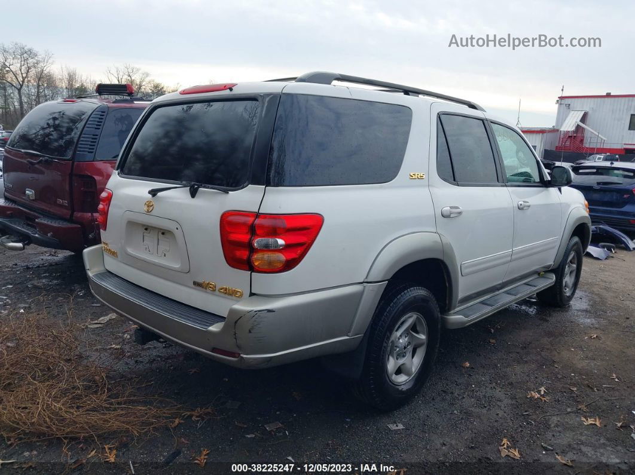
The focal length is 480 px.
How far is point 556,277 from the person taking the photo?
5.16 metres

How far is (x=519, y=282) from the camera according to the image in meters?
4.44

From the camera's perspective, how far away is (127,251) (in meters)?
3.06

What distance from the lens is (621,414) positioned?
3.30m

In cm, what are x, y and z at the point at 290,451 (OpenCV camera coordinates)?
(-15, 120, 272)

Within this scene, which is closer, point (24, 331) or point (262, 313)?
point (262, 313)

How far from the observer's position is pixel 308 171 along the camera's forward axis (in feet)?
8.23

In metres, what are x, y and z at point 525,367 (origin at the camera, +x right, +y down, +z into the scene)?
(1.71, 1.07, 3.97)

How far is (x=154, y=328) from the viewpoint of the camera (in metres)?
2.76

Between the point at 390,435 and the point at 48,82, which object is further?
the point at 48,82

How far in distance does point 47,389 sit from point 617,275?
24.0 ft

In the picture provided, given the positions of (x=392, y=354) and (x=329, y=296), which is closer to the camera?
(x=329, y=296)

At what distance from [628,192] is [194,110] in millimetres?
8716

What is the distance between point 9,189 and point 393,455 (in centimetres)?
522

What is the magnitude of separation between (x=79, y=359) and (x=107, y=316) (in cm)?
97

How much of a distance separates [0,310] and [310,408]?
3.30m

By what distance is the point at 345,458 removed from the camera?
2.69 metres

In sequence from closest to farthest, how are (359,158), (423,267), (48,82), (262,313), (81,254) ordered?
(262,313), (359,158), (423,267), (81,254), (48,82)

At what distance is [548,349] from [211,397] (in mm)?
2990

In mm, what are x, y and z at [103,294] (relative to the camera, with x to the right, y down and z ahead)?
(-1389, 373, 3148)

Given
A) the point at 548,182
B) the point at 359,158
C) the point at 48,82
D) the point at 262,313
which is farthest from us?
the point at 48,82

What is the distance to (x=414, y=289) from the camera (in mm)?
3070

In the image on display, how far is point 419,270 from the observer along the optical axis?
128 inches
